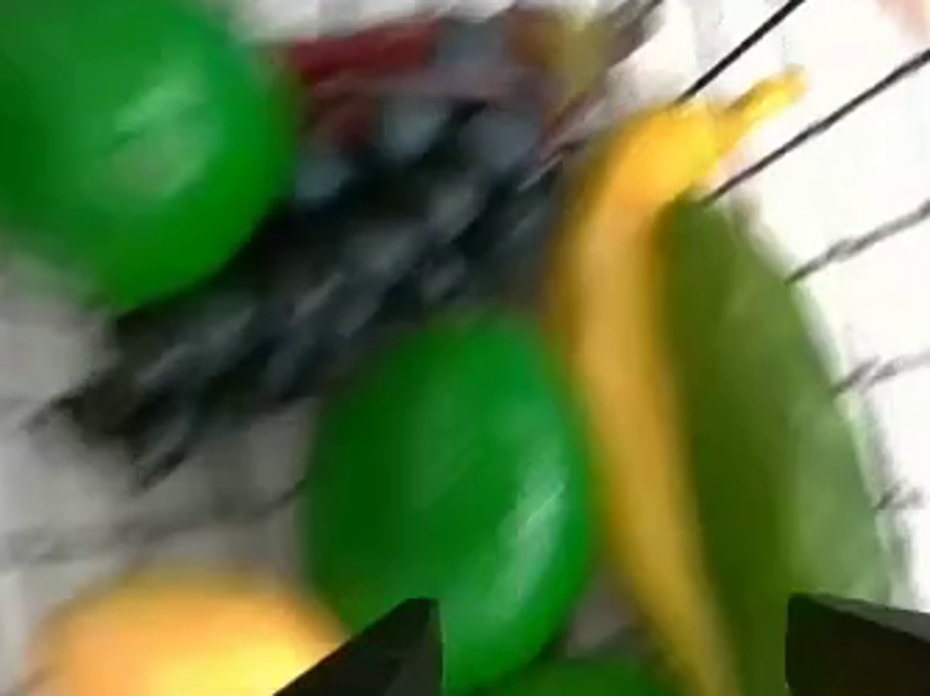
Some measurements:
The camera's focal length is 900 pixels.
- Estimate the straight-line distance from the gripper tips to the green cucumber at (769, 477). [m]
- Roughly 0.077 m
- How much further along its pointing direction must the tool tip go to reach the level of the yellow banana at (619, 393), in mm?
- Roughly 82 mm
